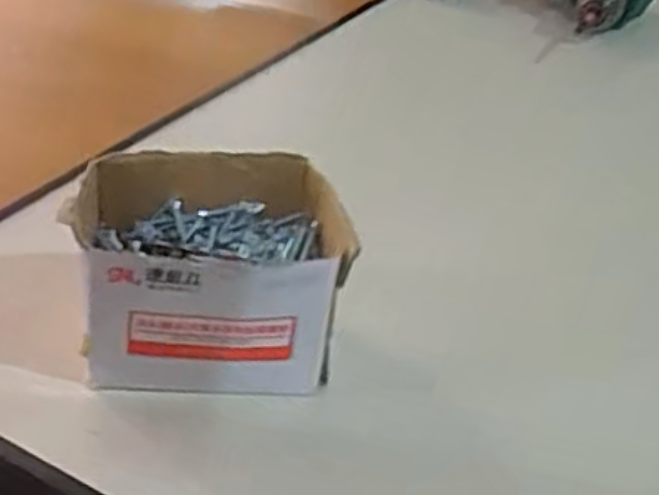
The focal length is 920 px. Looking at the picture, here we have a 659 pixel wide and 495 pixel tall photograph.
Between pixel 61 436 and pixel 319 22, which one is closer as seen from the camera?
pixel 61 436

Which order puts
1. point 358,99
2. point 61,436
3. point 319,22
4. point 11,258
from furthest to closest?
1. point 358,99
2. point 319,22
3. point 11,258
4. point 61,436

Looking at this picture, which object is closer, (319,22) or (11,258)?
(11,258)

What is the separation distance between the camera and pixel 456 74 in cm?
104.3

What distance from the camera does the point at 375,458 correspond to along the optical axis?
1.341ft

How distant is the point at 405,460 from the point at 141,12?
579mm

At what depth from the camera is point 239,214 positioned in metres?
0.479

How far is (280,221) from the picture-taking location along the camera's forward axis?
0.472 m

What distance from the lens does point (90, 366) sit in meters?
0.421

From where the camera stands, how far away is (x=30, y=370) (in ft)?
1.403

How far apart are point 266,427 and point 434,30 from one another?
68.3cm

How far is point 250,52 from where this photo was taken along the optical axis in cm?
81.4

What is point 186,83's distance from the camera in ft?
2.457

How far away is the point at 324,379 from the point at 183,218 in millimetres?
111

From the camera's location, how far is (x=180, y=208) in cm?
47.7

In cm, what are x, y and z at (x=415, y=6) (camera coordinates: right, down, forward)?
(8.1, -24.3, 100.9)

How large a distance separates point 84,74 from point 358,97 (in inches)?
15.71

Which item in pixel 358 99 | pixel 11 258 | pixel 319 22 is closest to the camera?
pixel 11 258

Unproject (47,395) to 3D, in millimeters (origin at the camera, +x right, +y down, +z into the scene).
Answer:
(-131, 69, 414)

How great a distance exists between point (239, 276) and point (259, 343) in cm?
4.1

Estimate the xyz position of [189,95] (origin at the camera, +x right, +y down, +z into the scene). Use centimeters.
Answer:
(-11.3, -12.1, 74.1)

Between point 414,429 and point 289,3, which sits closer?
point 414,429

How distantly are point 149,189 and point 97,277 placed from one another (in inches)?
3.59
